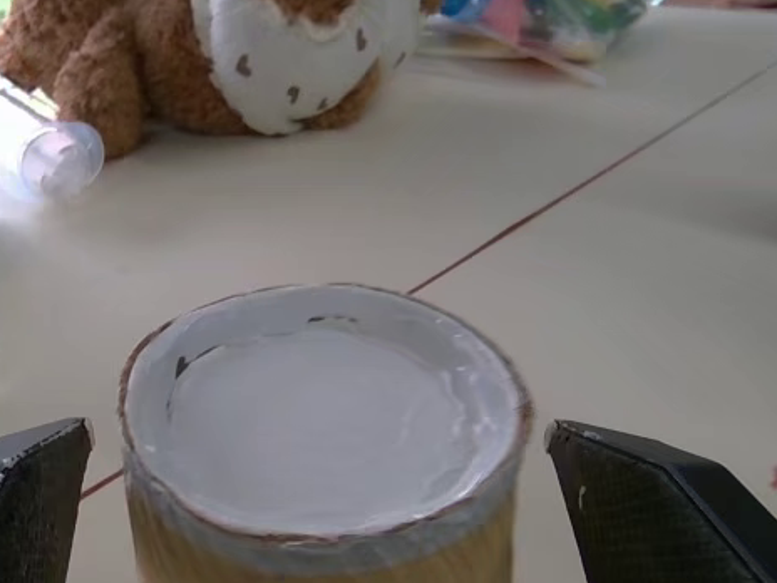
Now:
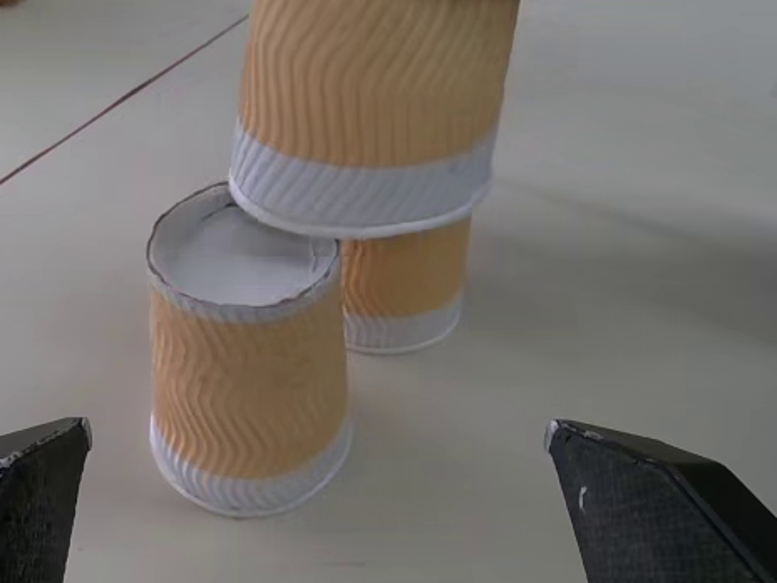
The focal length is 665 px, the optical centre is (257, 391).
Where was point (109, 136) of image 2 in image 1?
[490, 281]
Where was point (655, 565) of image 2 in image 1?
on the gripper
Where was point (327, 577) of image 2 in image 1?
out of view
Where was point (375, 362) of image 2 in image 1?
out of view
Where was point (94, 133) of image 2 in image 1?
[468, 275]
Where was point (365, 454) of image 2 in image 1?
out of view
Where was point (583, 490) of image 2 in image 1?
on the gripper
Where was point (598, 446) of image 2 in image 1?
on the gripper
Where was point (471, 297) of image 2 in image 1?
out of view
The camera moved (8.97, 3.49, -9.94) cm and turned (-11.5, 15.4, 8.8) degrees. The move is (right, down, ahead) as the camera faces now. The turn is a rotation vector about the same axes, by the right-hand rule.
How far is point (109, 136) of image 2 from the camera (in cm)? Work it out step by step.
In image 1: (490, 281)
Lens distortion: small
Corrected for the turn = (490, 281) rotated by (11.5, -15.4, -8.8) degrees = (281, 125)
Disparity in x = 281 − 109 = 172 px
Pixels from centre = 281 − 257 = 24 px
Depth = (focal length × move right − pixels from centre × move ahead) ÷ disparity = (665 × 8.97 − 24 × (-9.94)) ÷ 172 = (5965.05 − (-238.56)) ÷ 172 = 6203.61 ÷ 172 = 36.1 cm
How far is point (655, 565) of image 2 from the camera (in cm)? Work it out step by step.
In image 1: it moves with the camera, so can't triangulate
Depth ≈ 7.5 cm
